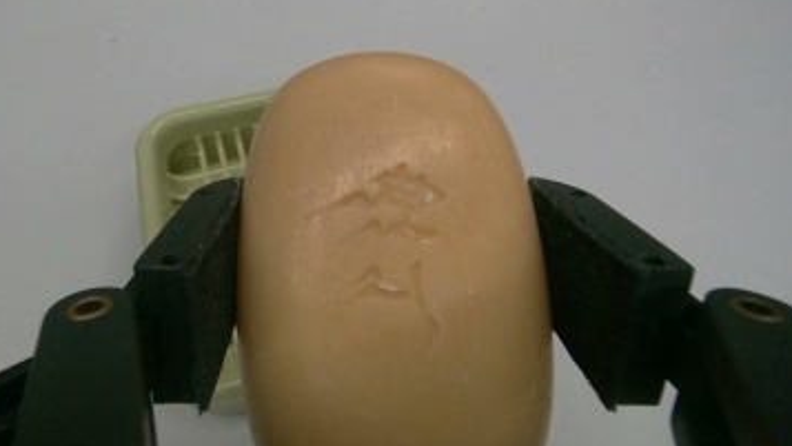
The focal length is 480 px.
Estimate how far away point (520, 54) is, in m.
0.28
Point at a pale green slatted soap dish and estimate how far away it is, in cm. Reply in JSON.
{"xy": [191, 147], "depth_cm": 21.7}
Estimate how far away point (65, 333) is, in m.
0.06
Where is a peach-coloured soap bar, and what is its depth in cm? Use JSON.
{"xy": [396, 318], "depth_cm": 7.3}
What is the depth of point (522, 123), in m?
0.26
